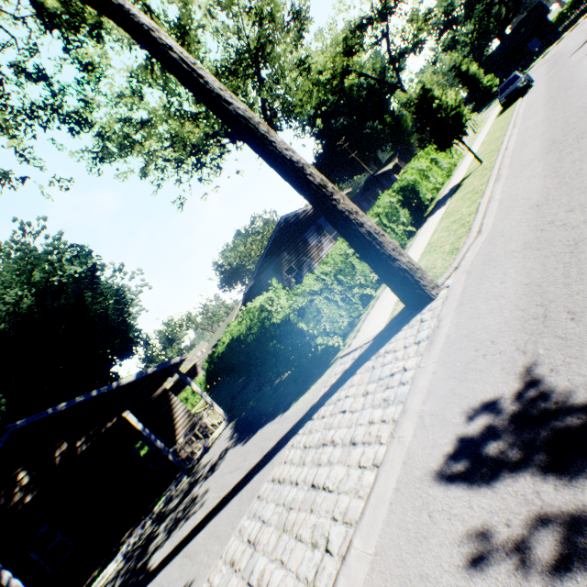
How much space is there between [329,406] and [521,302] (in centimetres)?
405

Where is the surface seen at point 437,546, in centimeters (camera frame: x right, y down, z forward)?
(127, 222, 257)

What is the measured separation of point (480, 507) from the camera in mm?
2547

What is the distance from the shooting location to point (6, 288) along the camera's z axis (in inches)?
715

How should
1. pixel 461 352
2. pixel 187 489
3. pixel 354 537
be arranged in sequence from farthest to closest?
pixel 187 489
pixel 461 352
pixel 354 537

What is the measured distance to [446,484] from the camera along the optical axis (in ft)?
9.67

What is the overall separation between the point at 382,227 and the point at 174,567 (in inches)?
497

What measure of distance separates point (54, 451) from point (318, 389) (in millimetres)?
9921

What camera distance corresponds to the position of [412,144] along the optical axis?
228 ft

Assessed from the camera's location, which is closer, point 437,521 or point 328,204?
point 437,521

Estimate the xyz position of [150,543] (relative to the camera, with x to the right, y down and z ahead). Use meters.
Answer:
(-4.32, 7.56, 8.88)

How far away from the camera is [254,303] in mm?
9508

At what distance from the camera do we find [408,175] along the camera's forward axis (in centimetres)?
1653

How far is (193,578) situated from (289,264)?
19796mm

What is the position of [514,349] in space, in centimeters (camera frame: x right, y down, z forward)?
(271, 69, 361)

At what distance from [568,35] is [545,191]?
139 ft

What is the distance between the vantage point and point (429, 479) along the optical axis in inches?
124

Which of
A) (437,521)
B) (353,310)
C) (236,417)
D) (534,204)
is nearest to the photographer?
(437,521)

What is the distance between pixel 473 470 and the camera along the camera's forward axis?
2838mm

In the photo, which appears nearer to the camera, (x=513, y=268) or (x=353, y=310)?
(x=513, y=268)

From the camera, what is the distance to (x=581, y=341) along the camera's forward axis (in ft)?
9.87

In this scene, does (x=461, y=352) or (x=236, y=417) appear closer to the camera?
(x=461, y=352)

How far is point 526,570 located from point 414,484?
4.15ft
